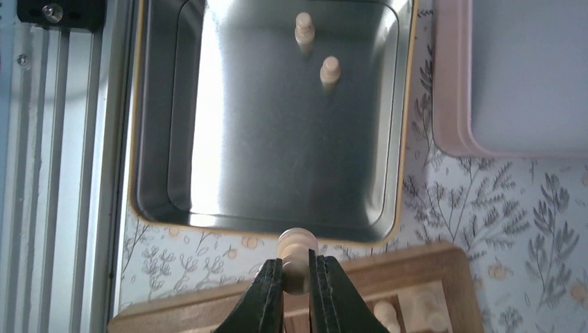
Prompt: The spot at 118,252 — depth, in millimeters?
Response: Around 264 millimeters.

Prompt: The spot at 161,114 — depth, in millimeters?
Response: Around 232 millimeters.

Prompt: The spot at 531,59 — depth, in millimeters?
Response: Around 230 millimeters.

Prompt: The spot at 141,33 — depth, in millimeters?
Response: Around 198 millimeters.

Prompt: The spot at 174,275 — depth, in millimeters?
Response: Around 259 millimeters.

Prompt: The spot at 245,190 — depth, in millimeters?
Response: Around 248 millimeters.

